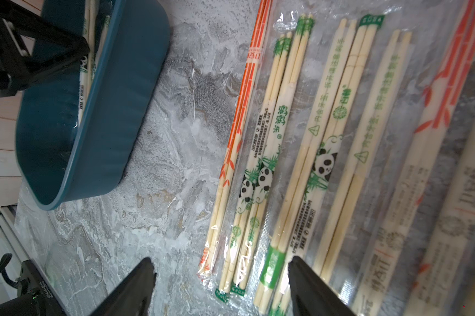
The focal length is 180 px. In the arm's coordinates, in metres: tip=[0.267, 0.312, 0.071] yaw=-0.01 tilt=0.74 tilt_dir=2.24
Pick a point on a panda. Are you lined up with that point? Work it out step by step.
Panda: pixel (265, 173)
Going straight down, the gripper lands at: (260, 238)
Offset right in the image ≈ 0.007 m
Offset up in the image ≈ 0.047 m
Image right, in the arm's axes = (cos(yaw), sin(yaw)) = (cos(-0.01), sin(-0.01)) = (1.000, -0.010)
Image up, in the arm's axes = (-sin(yaw), cos(yaw)) = (0.010, 1.000)
Move = offset right × image right + offset up × image up = 0.007 × (1.000, -0.010) + 0.047 × (0.010, 1.000) = (0.007, 0.047) m
New position = tip + move = (0.267, 0.312) + (0.007, 0.047) = (0.274, 0.359) m
Distance to move = √(0.007² + 0.047²) = 0.048 m
Lined up (within 0.02 m)? 0.048 ≥ 0.02, so no
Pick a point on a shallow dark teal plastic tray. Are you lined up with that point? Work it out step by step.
Shallow dark teal plastic tray: pixel (72, 160)
Going straight down, the gripper lands at: (260, 238)
Offset right in the image ≈ -0.149 m
Offset up in the image ≈ 0.058 m
Image right, in the arm's axes = (cos(yaw), sin(yaw)) = (cos(-0.01), sin(-0.01)) = (1.000, -0.010)
Image up, in the arm's axes = (-sin(yaw), cos(yaw)) = (0.010, 1.000)
Move = offset right × image right + offset up × image up = -0.149 × (1.000, -0.010) + 0.058 × (0.010, 1.000) = (-0.148, 0.059) m
New position = tip + move = (0.267, 0.312) + (-0.148, 0.059) = (0.119, 0.371) m
Distance to move = √((-0.148)² + 0.059²) = 0.159 m
Lined up (within 0.02 m)? 0.159 ≥ 0.02, so no
